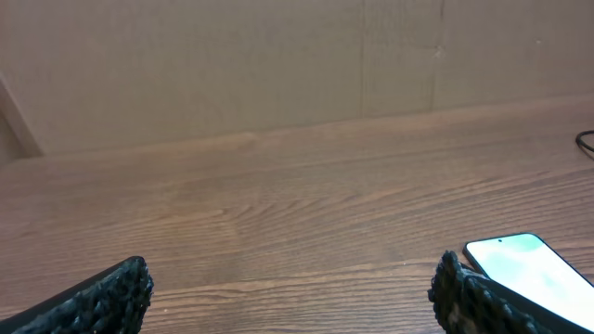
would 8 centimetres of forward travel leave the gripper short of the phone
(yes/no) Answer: yes
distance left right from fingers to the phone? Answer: 20.2 centimetres to the right
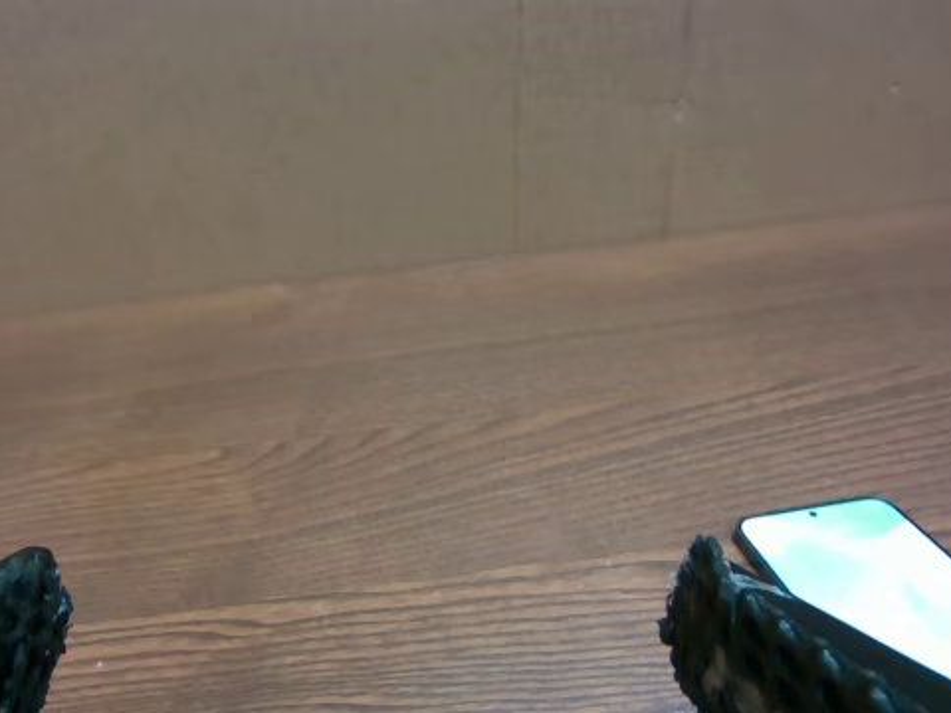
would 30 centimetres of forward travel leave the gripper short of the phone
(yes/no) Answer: no
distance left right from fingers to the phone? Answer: 20.5 centimetres to the right
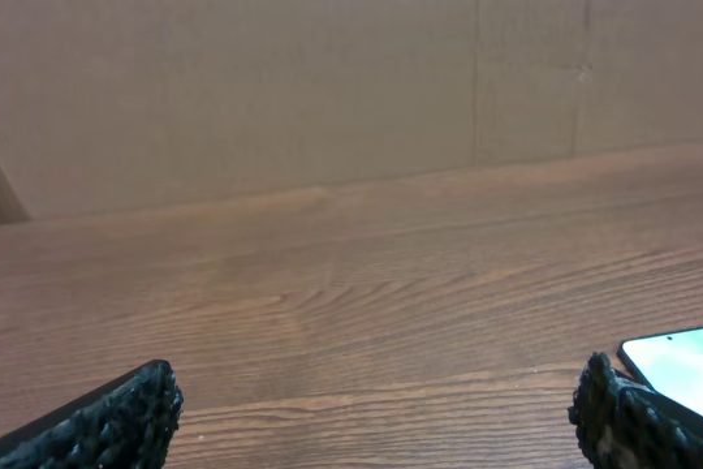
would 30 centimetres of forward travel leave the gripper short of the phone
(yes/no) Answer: no
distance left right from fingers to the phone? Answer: 20.3 centimetres to the right
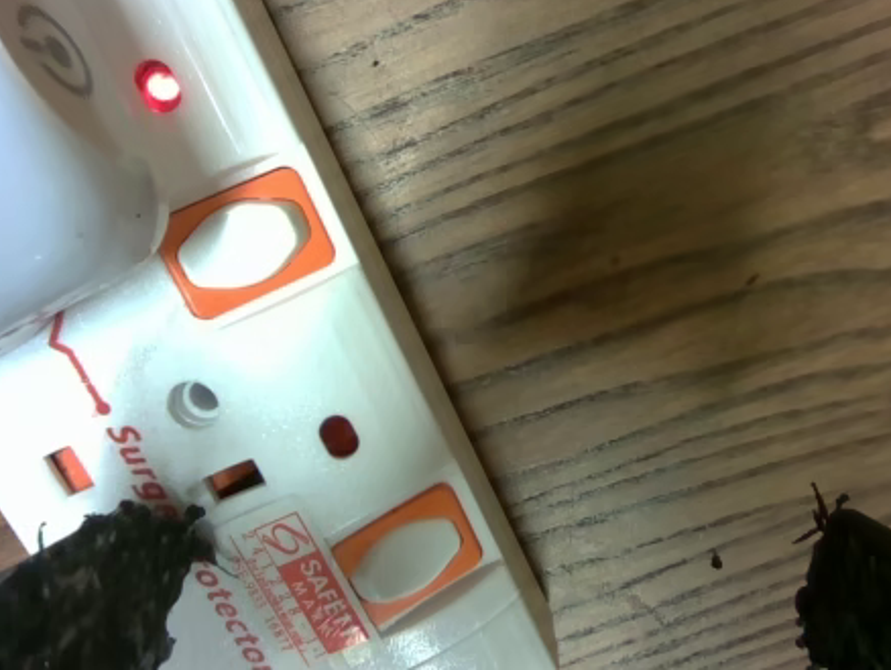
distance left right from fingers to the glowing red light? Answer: 4.5 centimetres to the left
